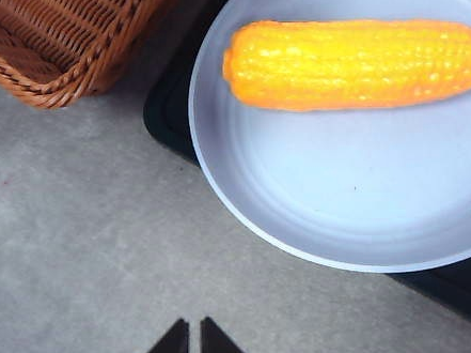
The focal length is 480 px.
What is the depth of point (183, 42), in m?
0.329
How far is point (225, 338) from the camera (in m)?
0.107
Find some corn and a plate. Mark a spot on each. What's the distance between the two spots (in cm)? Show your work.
Corn: at (364, 63), depth ≈ 24.9 cm
Plate: at (355, 213), depth ≈ 26.7 cm
Difference in the image plane ≈ 7.7 cm
Depth difference = 26.7 − 24.9 = 1.8 cm
Straight-line distance = √(difference in the image plane² + depth difference²) = √(7.7² + 1.8²) = 7.9 cm
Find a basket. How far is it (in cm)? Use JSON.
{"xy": [46, 26], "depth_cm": 35.5}
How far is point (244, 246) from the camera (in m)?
0.285
